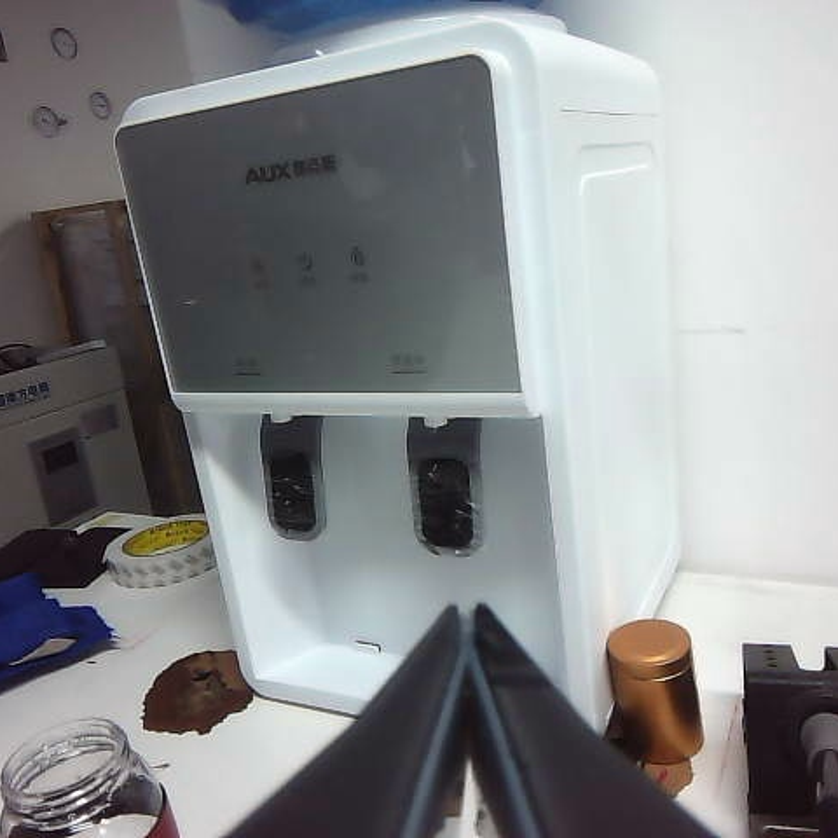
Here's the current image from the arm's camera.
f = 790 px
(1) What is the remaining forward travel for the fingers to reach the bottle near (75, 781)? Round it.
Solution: Roughly 12 cm
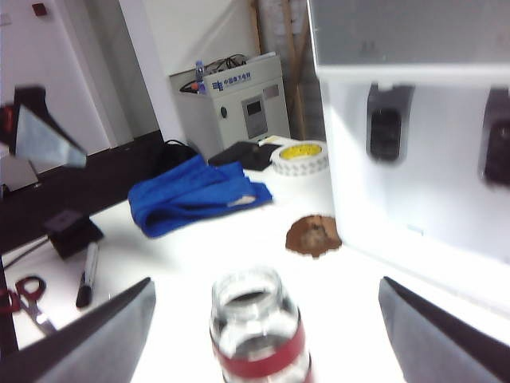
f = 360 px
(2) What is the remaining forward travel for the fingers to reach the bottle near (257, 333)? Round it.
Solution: Roughly 8 cm
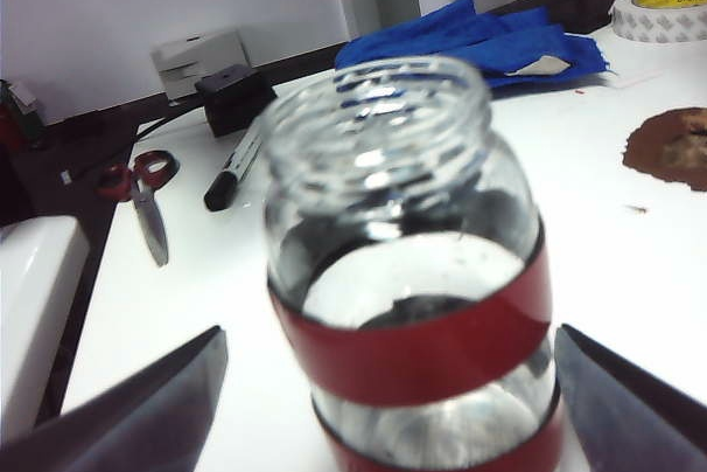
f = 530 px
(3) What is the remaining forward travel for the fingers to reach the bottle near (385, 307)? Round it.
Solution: Roughly 1 cm
